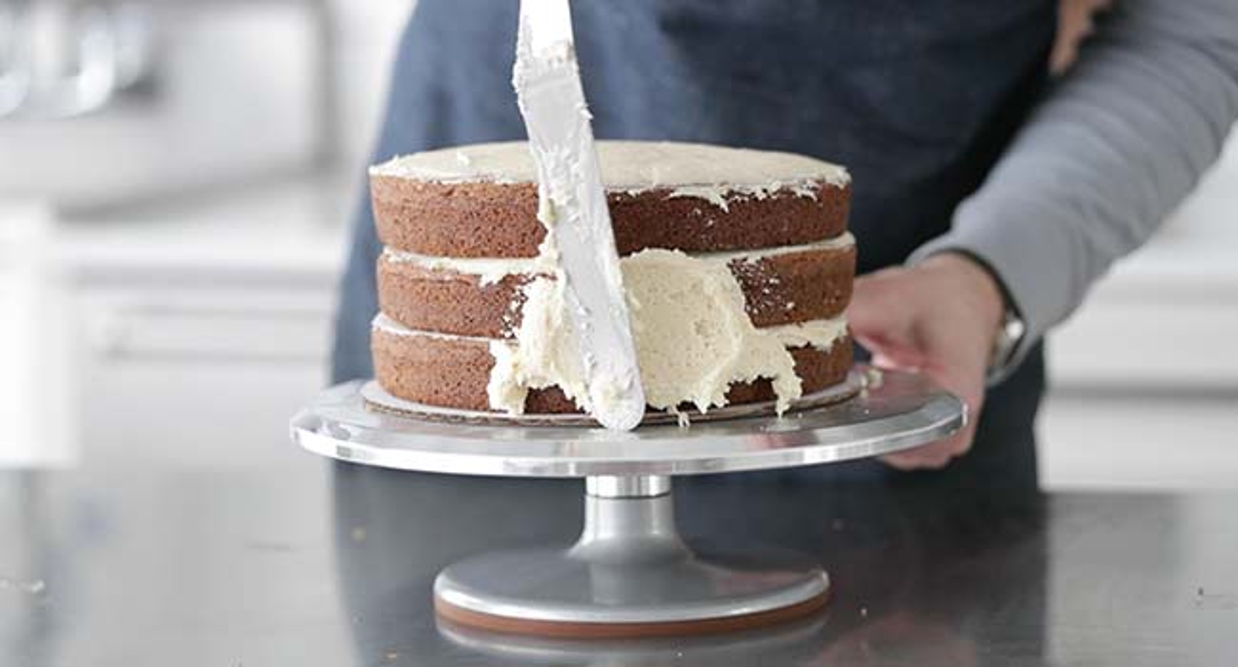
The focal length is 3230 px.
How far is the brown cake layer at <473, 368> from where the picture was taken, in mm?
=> Approx. 1433 mm.
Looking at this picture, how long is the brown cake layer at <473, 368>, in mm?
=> Approx. 211 mm.
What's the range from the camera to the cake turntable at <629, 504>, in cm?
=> Approx. 148.8 cm.
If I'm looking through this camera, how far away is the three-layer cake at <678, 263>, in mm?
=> Approx. 1404 mm.
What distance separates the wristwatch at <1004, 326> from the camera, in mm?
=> Approx. 1760 mm.
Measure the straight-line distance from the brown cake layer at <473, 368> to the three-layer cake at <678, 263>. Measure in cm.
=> Approx. 10.6 cm.
